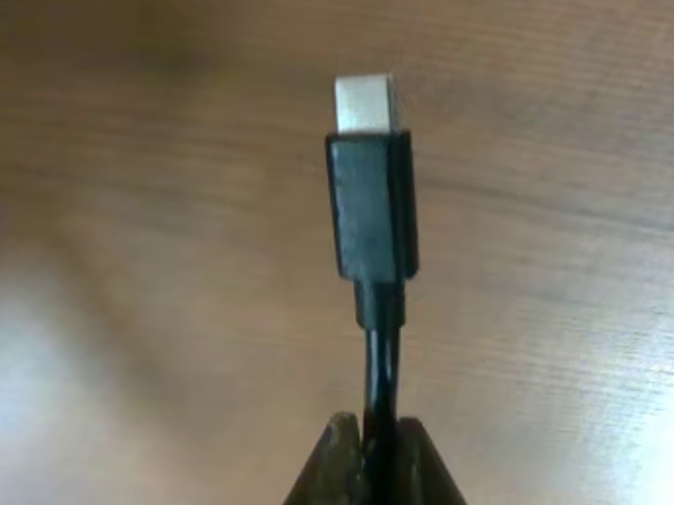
Is it the case that the spot at (111,67) lies farther from the camera than the spot at (466,482)? nope
Is it the case that the spot at (201,384) lies farther from the camera than the spot at (335,466)? yep
Is it the case that the spot at (494,99) lies farther from the camera than the spot at (388,215)? yep
Estimate the distance between the camera and the spot at (454,445). 19.3cm
how far the spot at (335,466) from the spot at (454,445) 12.7cm
So how far is the spot at (494,99) from the spot at (388,215)? 8.4cm
